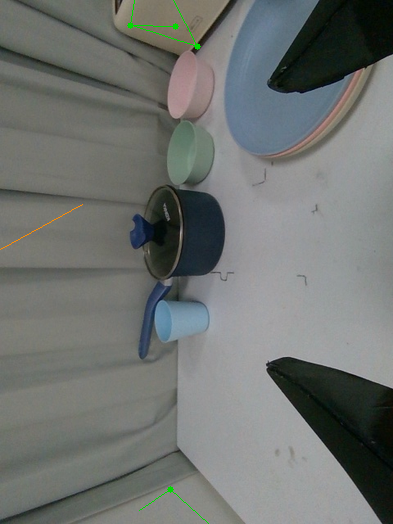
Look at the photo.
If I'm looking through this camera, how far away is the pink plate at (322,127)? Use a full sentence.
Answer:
The scene depth at the pink plate at (322,127) is 36.1 centimeters.
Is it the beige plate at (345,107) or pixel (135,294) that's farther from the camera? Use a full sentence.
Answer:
Out of the beige plate at (345,107) and pixel (135,294), the one further from the camera is pixel (135,294).
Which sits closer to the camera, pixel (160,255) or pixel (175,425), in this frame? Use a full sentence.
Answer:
Looking at pixel (160,255) and pixel (175,425), what sits nearer the lens is pixel (160,255).
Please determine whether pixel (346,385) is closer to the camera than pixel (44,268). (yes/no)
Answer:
yes
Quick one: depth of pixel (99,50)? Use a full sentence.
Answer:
The distance between the camera and pixel (99,50) comes out to 58.9 centimeters.
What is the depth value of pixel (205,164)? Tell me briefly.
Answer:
From the lens, pixel (205,164) is about 60.1 centimeters away.
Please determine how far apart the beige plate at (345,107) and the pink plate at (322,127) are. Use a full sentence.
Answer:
The beige plate at (345,107) and the pink plate at (322,127) sit about 3.0 centimeters from each other.
